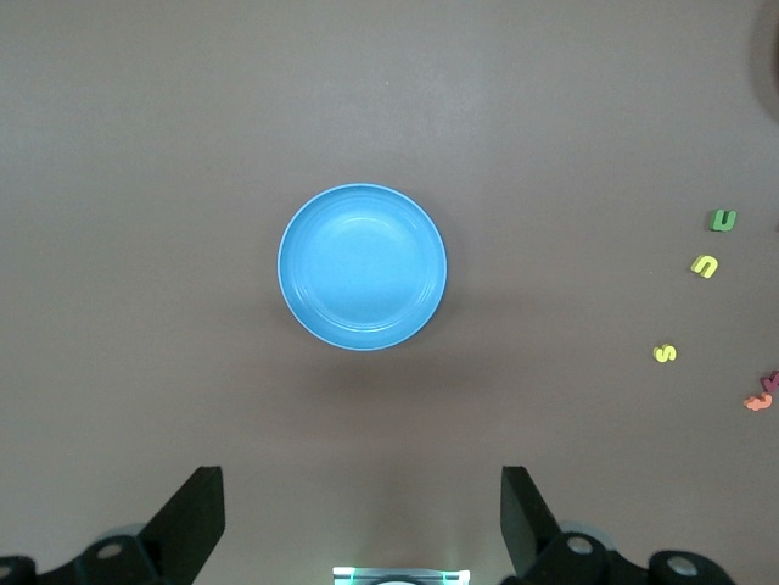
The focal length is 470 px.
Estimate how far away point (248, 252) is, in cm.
56.8
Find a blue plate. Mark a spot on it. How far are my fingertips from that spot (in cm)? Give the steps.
Where the fingertips would meet: at (363, 476), depth ~ 16.4 cm
Blue plate: at (360, 250), depth ~ 55.9 cm
Forward = object depth - fingertip depth = 55.9 - 16.4 = 39.5 cm
Right of the fingertips ~ -2.8 cm
Down from the fingertips ~ -11.8 cm
Distance = sqrt(forward**2 + right**2 + down**2) = sqrt(39.5**2 + (-2.8)**2 + (-11.8)**2) = 41.3 cm
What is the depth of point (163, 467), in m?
0.64
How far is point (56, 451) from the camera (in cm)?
63.1
